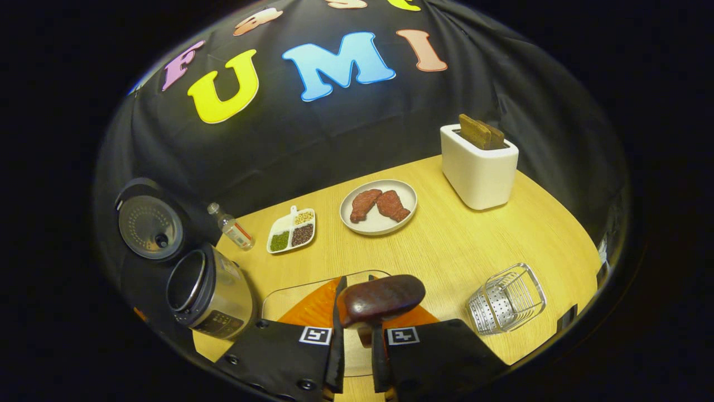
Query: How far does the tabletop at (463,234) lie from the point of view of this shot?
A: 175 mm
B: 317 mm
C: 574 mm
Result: B
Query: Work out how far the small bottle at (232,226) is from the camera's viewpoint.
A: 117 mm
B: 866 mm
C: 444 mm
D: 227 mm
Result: C
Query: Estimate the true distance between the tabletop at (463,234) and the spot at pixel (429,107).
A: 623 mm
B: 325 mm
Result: A
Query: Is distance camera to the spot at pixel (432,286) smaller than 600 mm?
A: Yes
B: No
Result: A
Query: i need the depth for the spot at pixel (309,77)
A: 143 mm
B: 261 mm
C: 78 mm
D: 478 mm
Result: D
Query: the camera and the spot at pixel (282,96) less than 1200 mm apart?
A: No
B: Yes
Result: B
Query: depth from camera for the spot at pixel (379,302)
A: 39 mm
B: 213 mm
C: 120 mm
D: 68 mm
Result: D
